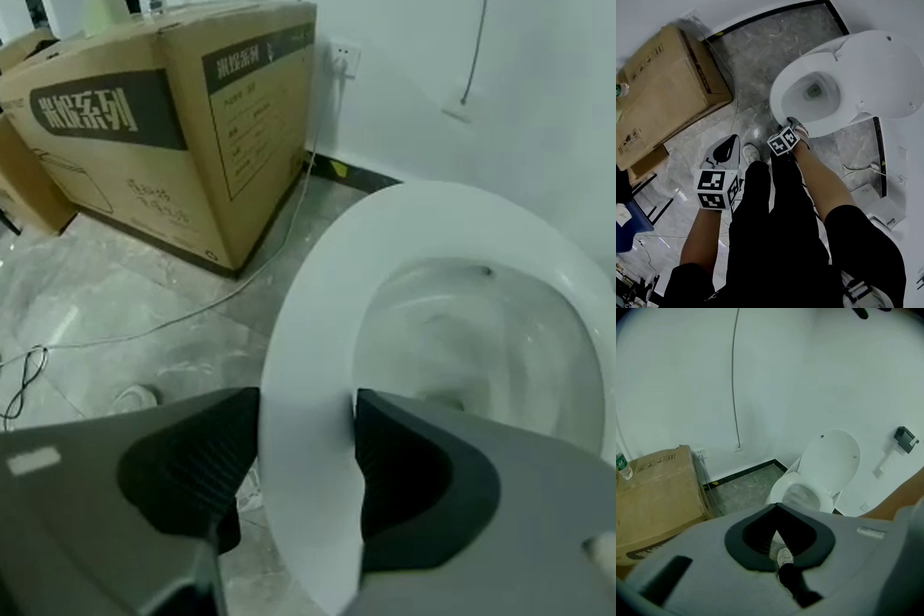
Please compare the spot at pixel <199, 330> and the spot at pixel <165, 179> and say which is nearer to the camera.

the spot at pixel <165, 179>

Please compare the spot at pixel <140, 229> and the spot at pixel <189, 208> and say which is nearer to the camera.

the spot at pixel <189, 208>

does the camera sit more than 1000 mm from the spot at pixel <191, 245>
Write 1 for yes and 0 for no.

0

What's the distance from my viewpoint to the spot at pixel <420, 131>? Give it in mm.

541 mm

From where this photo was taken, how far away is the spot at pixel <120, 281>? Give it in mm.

597 mm

